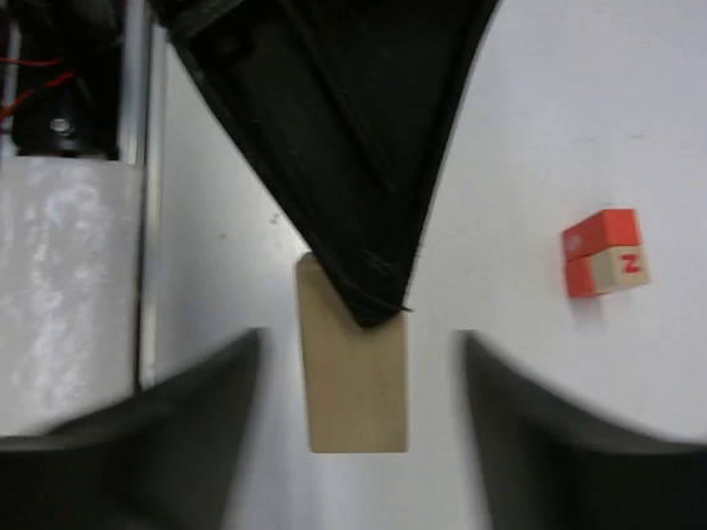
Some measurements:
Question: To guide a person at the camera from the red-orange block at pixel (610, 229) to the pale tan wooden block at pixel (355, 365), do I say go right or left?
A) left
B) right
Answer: A)

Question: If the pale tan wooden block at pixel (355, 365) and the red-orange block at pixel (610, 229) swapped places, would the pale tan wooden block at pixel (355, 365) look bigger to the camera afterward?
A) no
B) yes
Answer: A)

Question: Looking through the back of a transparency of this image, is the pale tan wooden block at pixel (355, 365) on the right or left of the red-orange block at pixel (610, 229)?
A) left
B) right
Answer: B)

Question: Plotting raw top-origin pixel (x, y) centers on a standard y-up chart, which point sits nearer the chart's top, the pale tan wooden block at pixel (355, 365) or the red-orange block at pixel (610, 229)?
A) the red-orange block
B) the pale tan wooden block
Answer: B)

